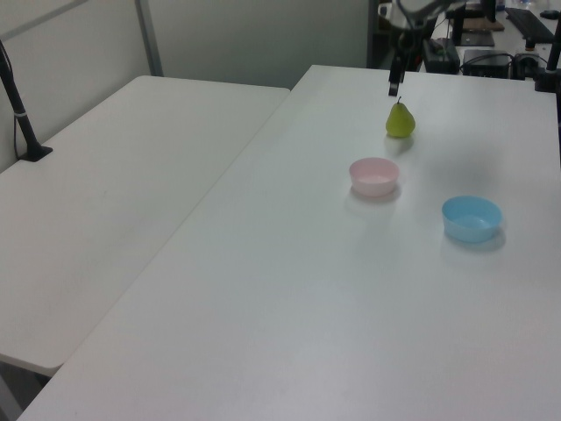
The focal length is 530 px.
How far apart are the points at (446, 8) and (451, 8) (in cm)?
2.7
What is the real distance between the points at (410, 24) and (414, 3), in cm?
14.4
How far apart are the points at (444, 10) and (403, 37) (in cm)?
14.3
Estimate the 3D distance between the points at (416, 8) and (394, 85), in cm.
24.3
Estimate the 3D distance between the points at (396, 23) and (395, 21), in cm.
0.5
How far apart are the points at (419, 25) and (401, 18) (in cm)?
4.5
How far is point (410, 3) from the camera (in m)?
1.099
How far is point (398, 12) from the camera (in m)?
1.233
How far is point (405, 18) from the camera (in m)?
1.231
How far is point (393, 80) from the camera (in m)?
1.295
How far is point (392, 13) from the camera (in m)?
1.251
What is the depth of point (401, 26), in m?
1.244
